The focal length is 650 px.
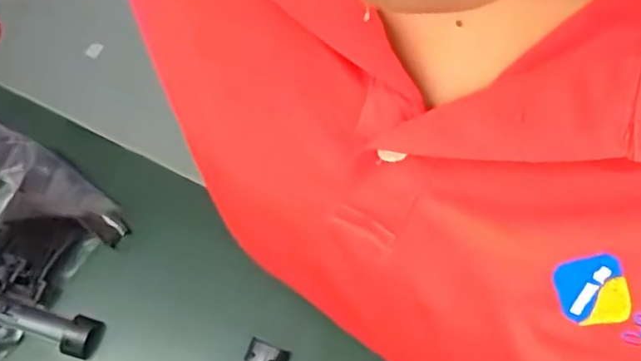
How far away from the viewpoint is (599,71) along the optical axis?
0.568 feet

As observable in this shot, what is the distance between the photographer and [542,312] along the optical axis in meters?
0.22

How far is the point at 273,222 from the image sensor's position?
0.30 meters

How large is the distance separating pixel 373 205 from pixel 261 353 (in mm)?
178

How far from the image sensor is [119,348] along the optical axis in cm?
41.8

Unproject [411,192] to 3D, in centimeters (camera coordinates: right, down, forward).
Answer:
(3.4, 0.4, 24.2)

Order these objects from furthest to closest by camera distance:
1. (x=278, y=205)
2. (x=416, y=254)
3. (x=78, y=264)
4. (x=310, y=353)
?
(x=78, y=264), (x=310, y=353), (x=278, y=205), (x=416, y=254)

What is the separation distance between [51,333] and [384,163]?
0.898 feet

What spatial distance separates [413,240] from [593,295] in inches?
2.79

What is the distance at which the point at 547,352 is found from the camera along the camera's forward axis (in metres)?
0.23

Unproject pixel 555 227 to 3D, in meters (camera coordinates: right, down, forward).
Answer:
(0.078, 0.015, 0.208)

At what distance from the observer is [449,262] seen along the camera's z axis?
0.793ft

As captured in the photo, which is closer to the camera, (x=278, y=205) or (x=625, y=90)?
(x=625, y=90)

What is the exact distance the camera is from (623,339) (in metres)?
0.21

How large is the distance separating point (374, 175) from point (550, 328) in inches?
3.38

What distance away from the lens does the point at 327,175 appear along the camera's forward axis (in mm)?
265

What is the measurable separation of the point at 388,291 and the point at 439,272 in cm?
2.9

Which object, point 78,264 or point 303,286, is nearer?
point 303,286

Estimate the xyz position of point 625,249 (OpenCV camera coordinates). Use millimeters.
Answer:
(96, 22, 195)

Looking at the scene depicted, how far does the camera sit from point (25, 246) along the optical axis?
0.43m

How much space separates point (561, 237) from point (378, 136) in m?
0.07

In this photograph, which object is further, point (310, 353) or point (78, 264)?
point (78, 264)

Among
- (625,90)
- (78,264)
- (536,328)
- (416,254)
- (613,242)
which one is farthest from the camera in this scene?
(78,264)
